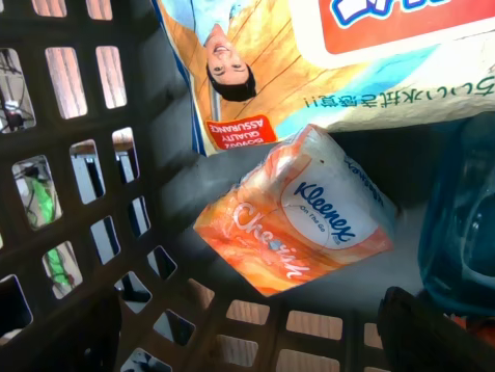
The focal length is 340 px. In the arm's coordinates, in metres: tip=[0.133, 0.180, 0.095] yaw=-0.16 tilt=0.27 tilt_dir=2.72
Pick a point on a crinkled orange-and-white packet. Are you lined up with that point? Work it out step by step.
Crinkled orange-and-white packet: pixel (301, 221)
Where the gripper would land: (274, 230)
Error right in the image ~ 0.011 m
Error up in the image ~ 0.007 m
Image right, in the arm's axes = (cos(yaw), sin(yaw)) = (cos(-0.16), sin(-0.16)) = (0.987, -0.159)
Image up, in the arm's axes = (-sin(yaw), cos(yaw)) = (0.159, 0.987)
Move = error right * image right + error up * image up = 0.011 * (0.987, -0.159) + 0.007 * (0.159, 0.987) = (0.012, 0.005) m
New position = tip + move = (0.133, 0.180) + (0.012, 0.005) = (0.145, 0.185) m
Distance to move = sqrt(0.012**2 + 0.005**2) = 0.013 m
Lined up (within 0.02 m)? 0.013 < 0.02, so yes
